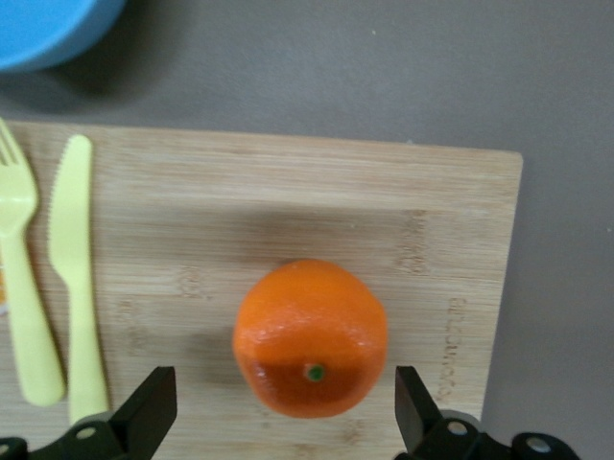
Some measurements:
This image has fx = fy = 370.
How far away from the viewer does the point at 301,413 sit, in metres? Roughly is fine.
It's 0.17 metres away.
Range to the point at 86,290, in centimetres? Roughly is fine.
20 centimetres, roughly.
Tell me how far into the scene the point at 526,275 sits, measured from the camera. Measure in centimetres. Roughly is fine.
About 23 centimetres from the camera.
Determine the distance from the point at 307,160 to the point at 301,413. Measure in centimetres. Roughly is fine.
~12 centimetres
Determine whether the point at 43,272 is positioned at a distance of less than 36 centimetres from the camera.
yes
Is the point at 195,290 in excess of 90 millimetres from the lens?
yes
